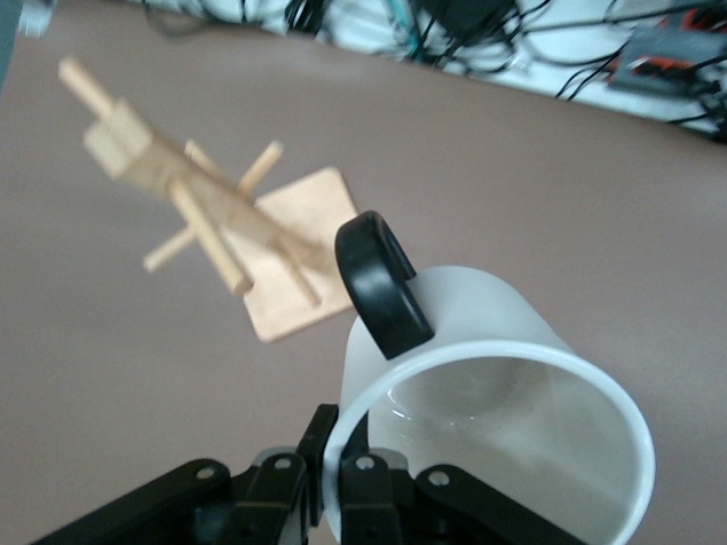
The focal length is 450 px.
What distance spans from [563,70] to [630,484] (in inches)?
20.59

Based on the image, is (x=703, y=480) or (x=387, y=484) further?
(x=703, y=480)

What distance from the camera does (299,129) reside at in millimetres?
543

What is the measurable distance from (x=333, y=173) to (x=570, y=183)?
0.895ft

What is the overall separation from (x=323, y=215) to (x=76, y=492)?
440mm

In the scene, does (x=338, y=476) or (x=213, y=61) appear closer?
(x=338, y=476)

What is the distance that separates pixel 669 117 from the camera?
50.7cm

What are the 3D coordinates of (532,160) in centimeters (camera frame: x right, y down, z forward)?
(19.6, -12.9, 51.1)

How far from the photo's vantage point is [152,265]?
0.306 meters

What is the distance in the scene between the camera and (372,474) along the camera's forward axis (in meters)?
0.113

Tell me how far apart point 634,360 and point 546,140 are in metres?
0.265

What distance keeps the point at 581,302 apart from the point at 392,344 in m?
0.441

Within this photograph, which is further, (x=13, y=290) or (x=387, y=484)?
(x=13, y=290)

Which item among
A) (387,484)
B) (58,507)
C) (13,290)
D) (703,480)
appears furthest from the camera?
(13,290)

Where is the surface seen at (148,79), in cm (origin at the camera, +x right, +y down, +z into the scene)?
(-27.6, -24.8, 57.0)

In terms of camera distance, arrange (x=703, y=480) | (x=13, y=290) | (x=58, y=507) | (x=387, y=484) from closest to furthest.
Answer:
(x=387, y=484), (x=703, y=480), (x=58, y=507), (x=13, y=290)

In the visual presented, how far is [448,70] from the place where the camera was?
538mm

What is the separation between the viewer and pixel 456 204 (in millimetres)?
515

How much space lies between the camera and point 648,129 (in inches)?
19.73

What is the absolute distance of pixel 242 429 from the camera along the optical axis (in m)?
0.511

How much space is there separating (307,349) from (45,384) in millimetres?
329

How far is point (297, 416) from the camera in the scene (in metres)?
0.507

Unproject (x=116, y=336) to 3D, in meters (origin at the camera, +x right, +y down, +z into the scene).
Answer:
(-0.301, 0.077, 0.538)
